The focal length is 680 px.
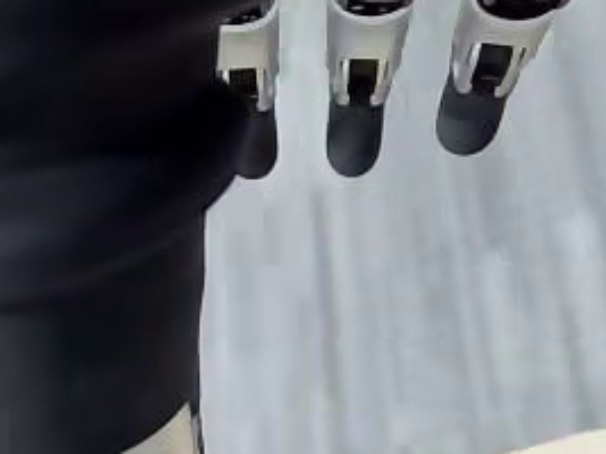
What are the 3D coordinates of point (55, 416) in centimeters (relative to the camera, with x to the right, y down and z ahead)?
(-2.1, 1.6, 5.6)

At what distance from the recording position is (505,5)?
0.456 feet

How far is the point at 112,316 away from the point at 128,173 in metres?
0.01

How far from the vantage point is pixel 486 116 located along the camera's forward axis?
0.569ft

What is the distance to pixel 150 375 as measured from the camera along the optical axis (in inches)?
2.40

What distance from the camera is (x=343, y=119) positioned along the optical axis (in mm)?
189

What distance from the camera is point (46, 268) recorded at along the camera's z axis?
50mm

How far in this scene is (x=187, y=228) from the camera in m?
0.06

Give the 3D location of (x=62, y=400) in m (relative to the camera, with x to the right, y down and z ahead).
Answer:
(-0.020, 0.015, 0.056)

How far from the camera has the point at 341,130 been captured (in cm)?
19.1

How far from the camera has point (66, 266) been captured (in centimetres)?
5.1

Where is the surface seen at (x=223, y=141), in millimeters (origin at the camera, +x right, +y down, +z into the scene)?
(-7, -7, 61)

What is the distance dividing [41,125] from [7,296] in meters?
0.01

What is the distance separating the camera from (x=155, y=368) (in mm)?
62
